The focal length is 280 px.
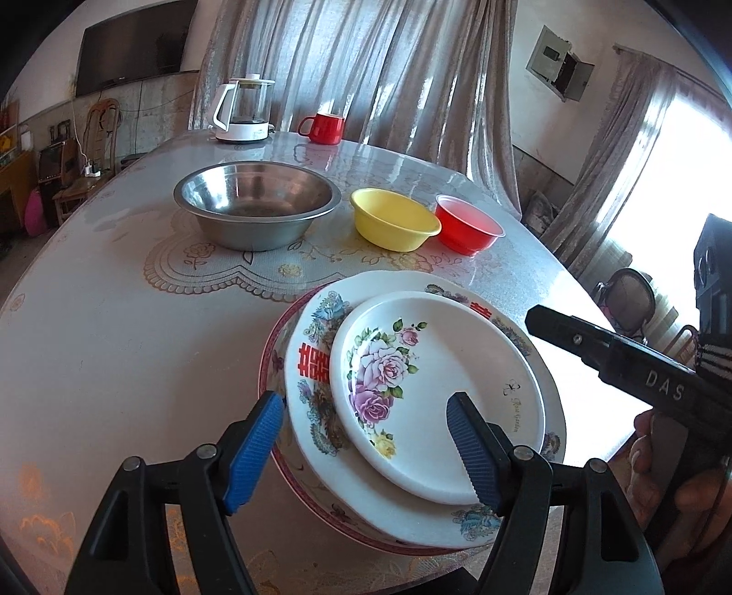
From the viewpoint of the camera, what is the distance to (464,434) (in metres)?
0.093

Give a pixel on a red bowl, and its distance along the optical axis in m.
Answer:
[468,227], 0.333 m

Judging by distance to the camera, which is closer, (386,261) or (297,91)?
(386,261)

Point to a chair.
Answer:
(631, 297)

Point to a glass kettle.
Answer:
[242,110]

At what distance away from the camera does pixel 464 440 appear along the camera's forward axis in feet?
0.301

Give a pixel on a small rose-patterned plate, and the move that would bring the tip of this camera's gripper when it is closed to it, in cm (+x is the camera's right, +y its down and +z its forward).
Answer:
(438, 388), offset (5.3, 1.4, 5.9)

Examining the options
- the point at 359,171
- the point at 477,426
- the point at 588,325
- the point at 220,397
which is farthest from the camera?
the point at 359,171

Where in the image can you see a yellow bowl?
[394,224]

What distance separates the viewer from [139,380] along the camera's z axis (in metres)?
0.138

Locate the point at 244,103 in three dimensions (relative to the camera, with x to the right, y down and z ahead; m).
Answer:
(-0.763, -1.392, 1.288)

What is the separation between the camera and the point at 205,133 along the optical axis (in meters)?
0.555

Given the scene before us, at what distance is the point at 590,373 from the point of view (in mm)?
292

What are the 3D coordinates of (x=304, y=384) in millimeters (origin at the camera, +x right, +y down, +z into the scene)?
(-29, 32, 133)

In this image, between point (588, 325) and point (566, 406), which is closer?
point (588, 325)

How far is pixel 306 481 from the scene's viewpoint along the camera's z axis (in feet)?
0.344

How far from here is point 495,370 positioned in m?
0.195

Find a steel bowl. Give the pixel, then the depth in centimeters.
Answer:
(256, 206), 29.2 centimeters

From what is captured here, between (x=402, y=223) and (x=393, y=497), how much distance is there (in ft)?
1.103

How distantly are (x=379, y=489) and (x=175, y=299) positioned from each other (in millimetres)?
200

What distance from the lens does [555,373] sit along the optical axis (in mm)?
265

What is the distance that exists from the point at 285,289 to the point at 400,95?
1894 millimetres

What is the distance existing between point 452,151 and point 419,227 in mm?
1658
